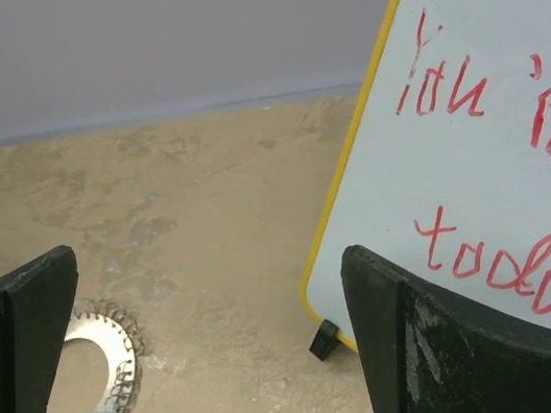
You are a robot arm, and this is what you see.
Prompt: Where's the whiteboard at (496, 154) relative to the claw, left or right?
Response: Right for the whiteboard at (496, 154).

